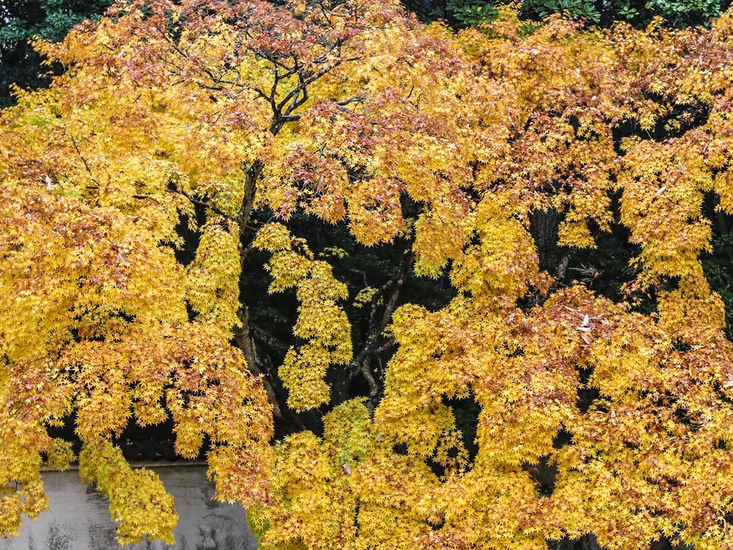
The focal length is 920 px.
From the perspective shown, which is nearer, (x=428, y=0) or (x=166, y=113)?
(x=166, y=113)

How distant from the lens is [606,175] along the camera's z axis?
10.3 meters

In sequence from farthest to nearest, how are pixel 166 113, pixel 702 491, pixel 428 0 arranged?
pixel 428 0 → pixel 166 113 → pixel 702 491

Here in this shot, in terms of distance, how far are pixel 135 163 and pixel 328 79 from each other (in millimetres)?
2490

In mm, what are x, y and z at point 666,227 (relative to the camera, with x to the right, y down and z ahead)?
(3129, -490, 9496)

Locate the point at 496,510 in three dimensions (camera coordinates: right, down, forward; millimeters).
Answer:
(1265, 2290, 8855)

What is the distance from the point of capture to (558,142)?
1039cm

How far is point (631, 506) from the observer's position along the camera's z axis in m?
8.58

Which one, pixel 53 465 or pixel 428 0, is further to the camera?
pixel 428 0

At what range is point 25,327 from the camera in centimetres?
861

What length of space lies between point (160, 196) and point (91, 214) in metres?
1.32

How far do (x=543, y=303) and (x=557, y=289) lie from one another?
26.0 inches

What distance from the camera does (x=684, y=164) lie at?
9664 millimetres

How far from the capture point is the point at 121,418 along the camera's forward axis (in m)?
8.71

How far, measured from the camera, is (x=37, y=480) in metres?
9.55

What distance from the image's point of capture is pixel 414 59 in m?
10.2

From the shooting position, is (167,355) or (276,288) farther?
(276,288)

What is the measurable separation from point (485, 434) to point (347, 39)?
456 cm

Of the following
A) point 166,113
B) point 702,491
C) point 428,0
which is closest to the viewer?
point 702,491

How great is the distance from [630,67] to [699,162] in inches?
88.3

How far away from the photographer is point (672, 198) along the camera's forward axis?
9.65 meters

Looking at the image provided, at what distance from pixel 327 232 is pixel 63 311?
6.41 m

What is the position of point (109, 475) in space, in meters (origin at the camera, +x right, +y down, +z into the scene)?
(-2.82, 2.21, 10.14)
